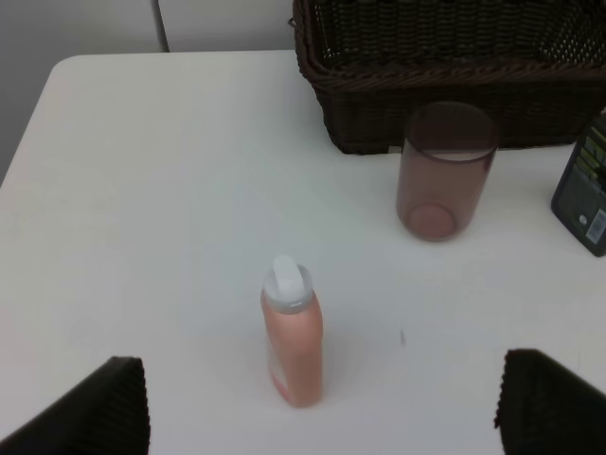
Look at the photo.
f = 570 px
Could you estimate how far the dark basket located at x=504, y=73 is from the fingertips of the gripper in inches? 15.6 in
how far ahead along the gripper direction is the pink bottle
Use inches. 6.7 in
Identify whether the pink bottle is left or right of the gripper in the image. Left
